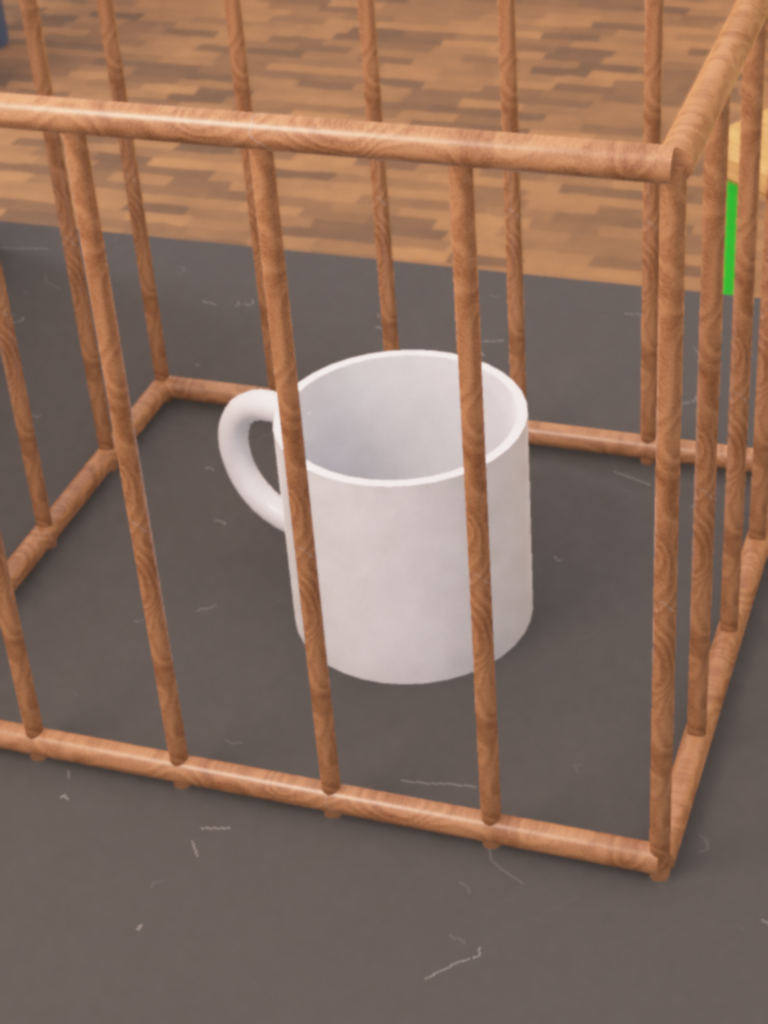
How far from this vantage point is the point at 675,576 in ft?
1.58

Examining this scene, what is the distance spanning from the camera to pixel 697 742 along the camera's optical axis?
0.57 metres

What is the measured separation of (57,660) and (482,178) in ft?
7.18

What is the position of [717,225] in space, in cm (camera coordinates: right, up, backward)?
(8.2, 7.0, -47.7)

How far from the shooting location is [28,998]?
51.9cm

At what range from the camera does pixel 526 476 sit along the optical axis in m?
0.61

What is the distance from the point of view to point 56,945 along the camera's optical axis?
534 millimetres

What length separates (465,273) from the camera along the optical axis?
44.9cm

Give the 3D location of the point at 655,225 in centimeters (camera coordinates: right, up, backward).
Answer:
(9.1, 9.6, -65.3)

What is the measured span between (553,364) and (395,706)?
0.693 ft

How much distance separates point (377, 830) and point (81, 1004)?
3.88 inches

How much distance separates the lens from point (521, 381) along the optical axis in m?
0.71

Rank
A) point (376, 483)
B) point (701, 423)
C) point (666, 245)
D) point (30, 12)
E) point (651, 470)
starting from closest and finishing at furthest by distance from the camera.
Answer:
point (666, 245) → point (701, 423) → point (376, 483) → point (30, 12) → point (651, 470)

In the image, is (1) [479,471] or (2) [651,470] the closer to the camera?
(1) [479,471]

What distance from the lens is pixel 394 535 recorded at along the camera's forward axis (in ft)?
1.91

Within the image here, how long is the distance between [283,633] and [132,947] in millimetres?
139

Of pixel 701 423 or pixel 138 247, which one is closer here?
pixel 701 423
